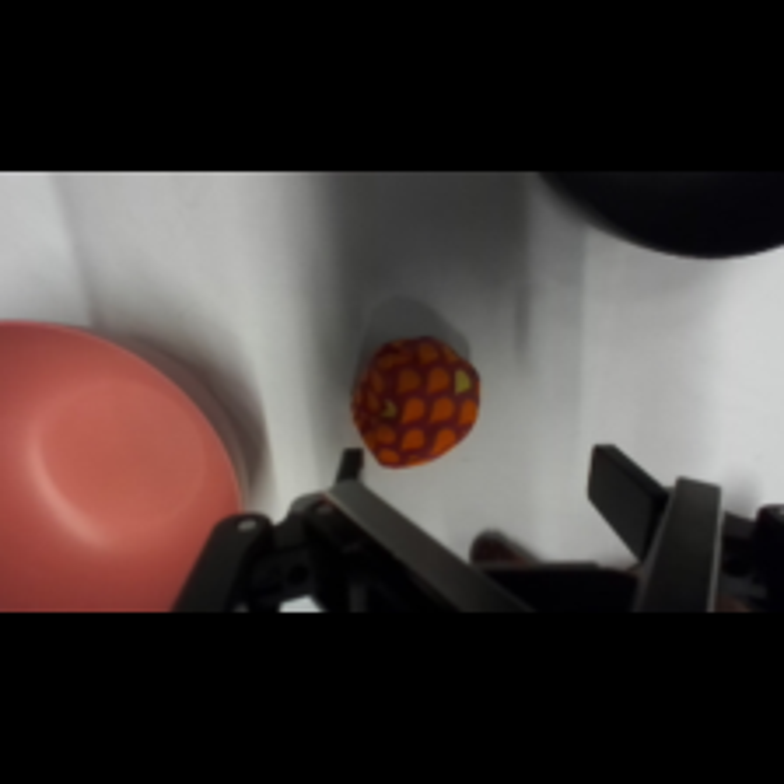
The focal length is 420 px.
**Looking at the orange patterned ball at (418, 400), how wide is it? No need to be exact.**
That'd be about 6 centimetres.

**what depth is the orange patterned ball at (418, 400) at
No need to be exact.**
Depth: 20 centimetres.

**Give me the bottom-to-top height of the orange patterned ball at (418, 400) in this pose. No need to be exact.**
I'd say 5 centimetres.

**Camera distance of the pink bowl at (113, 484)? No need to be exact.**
I'd say 25 centimetres.

